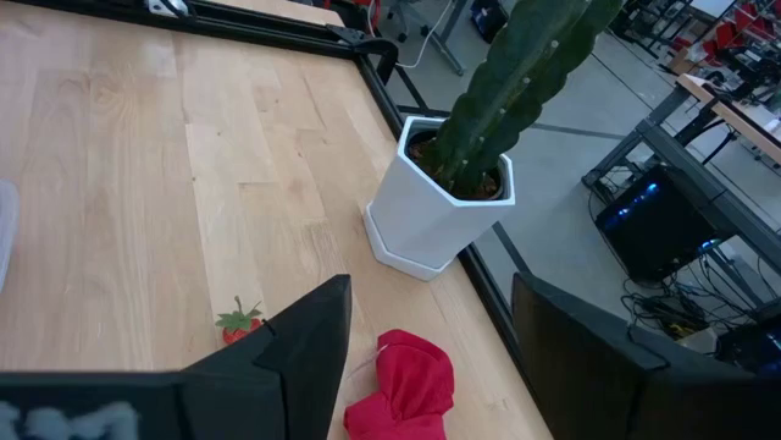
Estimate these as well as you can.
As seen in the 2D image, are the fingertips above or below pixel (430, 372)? above
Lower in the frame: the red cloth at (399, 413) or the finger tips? the red cloth at (399, 413)
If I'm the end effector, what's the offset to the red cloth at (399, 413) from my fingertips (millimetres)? left 4 mm, then down 205 mm, then forward 151 mm
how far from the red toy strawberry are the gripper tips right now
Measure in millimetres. ~287 mm
